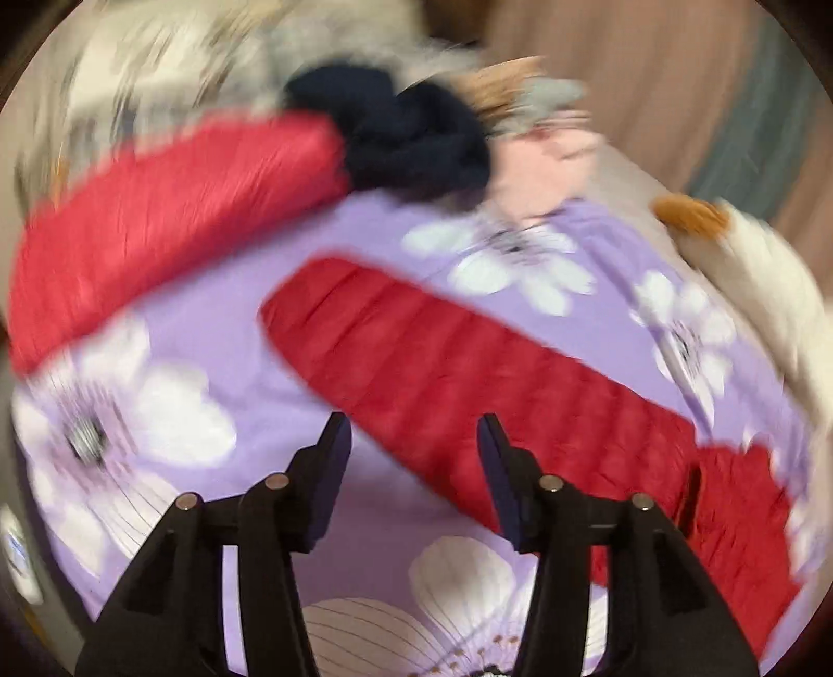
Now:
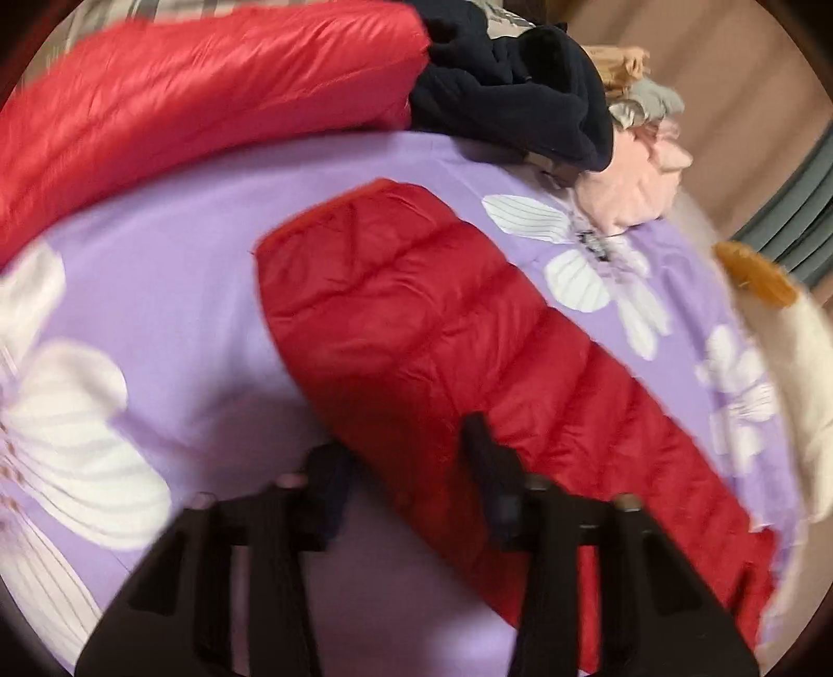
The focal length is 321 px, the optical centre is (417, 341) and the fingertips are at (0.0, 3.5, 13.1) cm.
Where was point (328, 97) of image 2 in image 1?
[284, 203]
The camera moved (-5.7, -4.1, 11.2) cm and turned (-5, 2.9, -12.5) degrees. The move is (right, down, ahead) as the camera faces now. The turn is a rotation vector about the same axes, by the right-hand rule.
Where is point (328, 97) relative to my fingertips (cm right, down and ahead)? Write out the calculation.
Same point in image 1: (284, 203)
Lens distortion: too large to triangulate
Depth ≈ 14.2 cm
Right of the camera ≈ -5.2 cm
Down from the camera ≈ -14.2 cm
From the fingertips = (right, down, depth) - fingertips = (-5.2, -14.2, 14.2) - (0.0, 3.5, 13.1) = (-5.2, -17.7, 1.1) cm
Between the fingers? no
